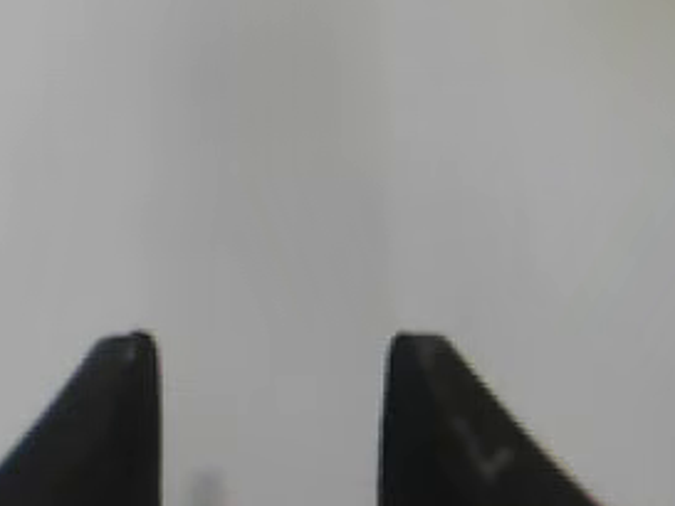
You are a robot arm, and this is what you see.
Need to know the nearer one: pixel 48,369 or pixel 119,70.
Closer: pixel 48,369

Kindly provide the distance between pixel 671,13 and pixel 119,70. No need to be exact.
Best guess: 175 mm.

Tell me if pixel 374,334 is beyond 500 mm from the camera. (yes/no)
no

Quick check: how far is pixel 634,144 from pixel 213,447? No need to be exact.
Close to 149 mm.

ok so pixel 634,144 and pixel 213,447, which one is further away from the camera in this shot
Pixel 634,144.

